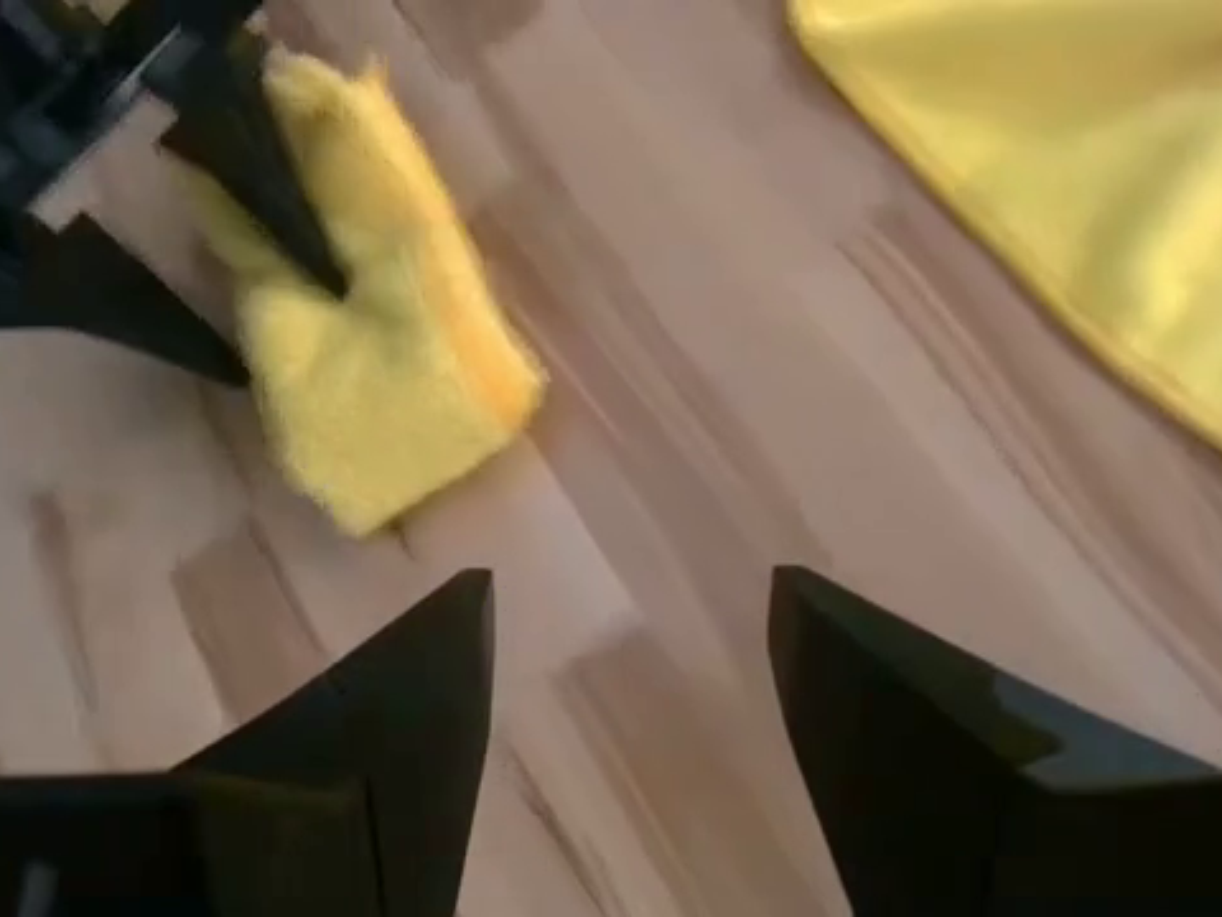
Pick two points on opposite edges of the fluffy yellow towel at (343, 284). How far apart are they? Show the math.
Actual size ≈ 7.8 cm
Endpoints: (242, 339), (460, 223)
Size in pixels = √((460 − 242)² + (339 − 223)²) = 247 px
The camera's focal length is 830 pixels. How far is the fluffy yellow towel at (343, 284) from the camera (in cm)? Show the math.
Distance from the camera = focal length × actual size / size in pixels = 830 × 7.8 / 247 = 26.2 cm
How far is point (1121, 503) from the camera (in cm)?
20.4
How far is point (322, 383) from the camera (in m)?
0.252
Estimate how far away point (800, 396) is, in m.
0.235
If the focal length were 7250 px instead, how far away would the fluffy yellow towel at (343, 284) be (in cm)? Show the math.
Distance from the camera = focal length × actual size / size in pixels = 7250 × 7.8 / 247 = 228.9 cm
